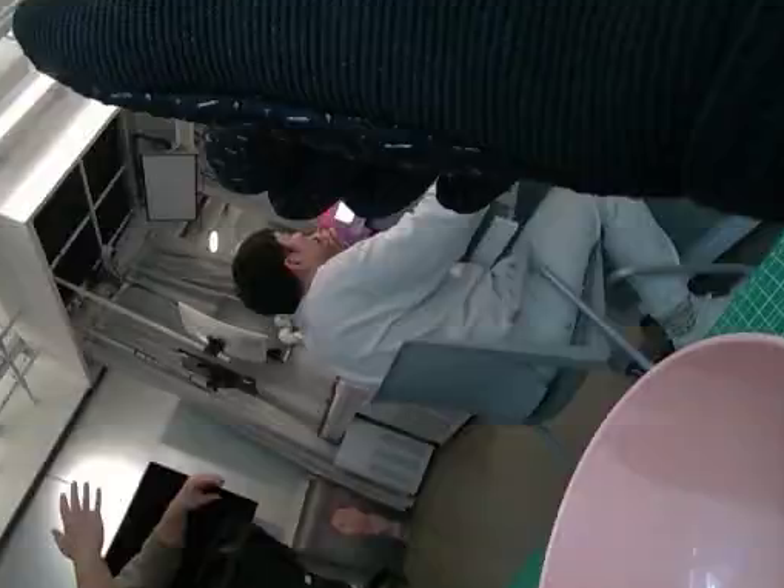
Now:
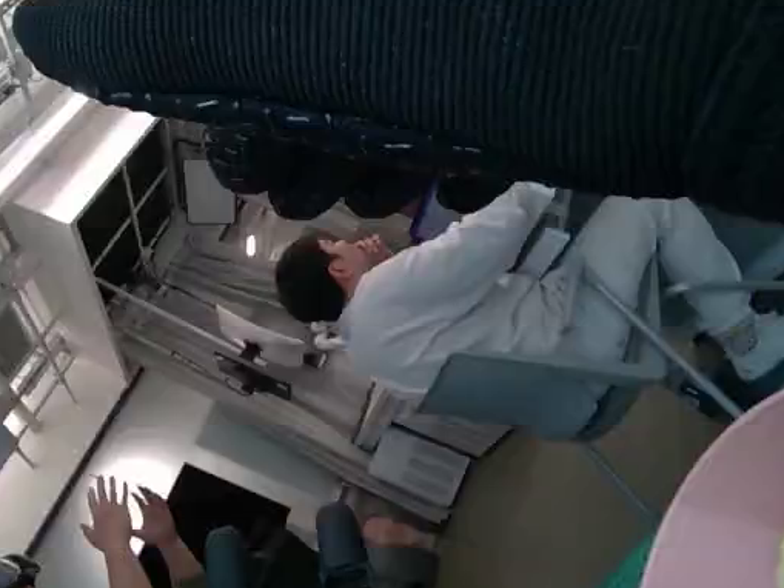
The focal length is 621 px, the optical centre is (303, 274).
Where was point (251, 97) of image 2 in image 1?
on the gripper
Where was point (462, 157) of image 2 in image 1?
on the gripper
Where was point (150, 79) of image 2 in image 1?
on the gripper
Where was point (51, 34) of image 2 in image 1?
on the gripper
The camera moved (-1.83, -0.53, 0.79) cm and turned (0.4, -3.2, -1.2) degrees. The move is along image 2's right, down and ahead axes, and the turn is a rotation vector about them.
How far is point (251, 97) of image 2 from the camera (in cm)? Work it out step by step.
In image 1: it moves with the camera, so can't triangulate
Depth by eye ~ 7.9 cm
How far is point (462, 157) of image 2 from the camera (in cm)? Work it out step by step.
In image 1: it moves with the camera, so can't triangulate
Depth by eye ~ 7.6 cm
